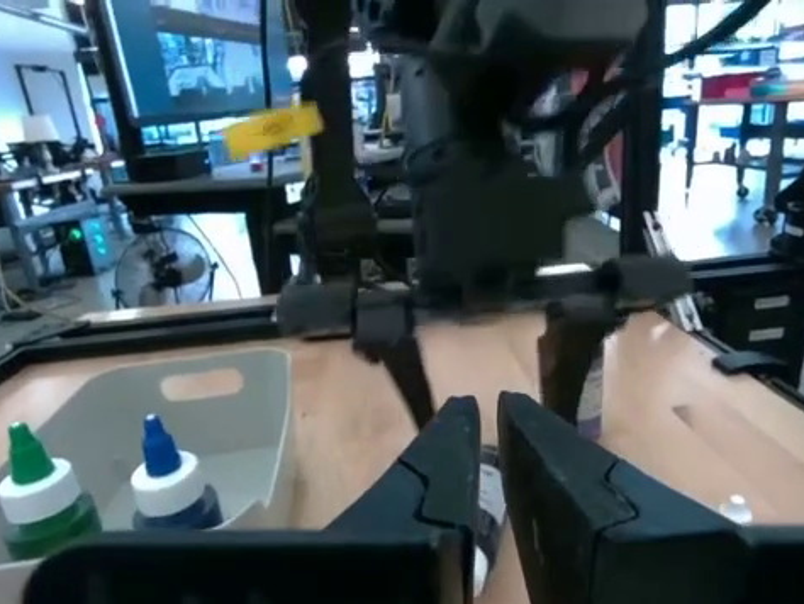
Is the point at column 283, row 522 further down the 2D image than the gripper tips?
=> Yes.
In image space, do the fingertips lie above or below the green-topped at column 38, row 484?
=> The fingertips appear above the green-topped at column 38, row 484 in the picture.
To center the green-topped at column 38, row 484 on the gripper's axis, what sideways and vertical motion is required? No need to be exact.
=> The gripper should go 0.18 metres to the left and 0.09 metres down.
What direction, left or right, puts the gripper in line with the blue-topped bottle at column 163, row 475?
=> Confirmed: left.
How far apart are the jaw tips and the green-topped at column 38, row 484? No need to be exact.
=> The green-topped at column 38, row 484 is 0.22 metres away.
